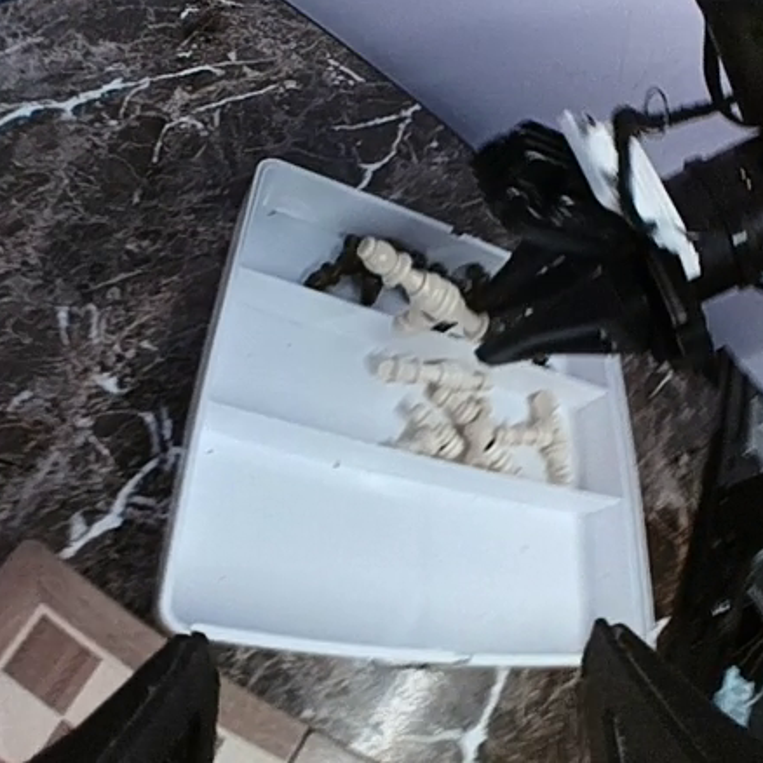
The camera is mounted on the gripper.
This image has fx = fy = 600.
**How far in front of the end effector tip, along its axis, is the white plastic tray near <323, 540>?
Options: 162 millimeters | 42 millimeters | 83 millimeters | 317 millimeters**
162 millimeters

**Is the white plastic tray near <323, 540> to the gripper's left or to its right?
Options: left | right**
left

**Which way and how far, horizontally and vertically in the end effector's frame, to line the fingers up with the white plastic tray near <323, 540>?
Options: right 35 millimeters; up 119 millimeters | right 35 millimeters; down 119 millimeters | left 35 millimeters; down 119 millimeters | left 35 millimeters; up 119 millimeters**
left 35 millimeters; down 119 millimeters

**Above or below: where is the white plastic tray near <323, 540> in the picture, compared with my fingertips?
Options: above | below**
above

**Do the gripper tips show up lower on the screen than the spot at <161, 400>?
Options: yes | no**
yes

